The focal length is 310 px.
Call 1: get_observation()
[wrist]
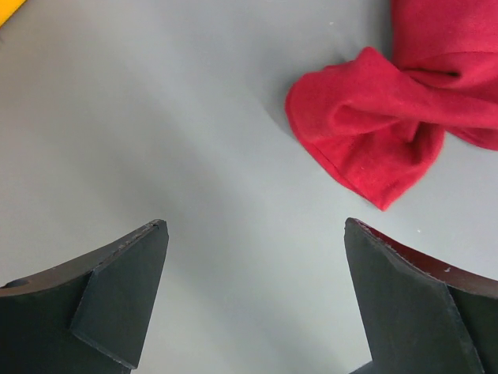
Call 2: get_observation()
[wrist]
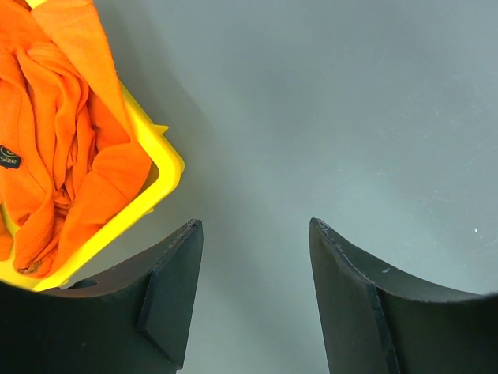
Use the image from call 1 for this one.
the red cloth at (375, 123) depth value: 8 inches.
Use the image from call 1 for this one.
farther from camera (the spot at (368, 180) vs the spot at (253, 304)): The spot at (253, 304).
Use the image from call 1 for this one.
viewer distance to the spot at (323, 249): 11 inches.
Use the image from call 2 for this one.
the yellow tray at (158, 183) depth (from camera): 9 inches.
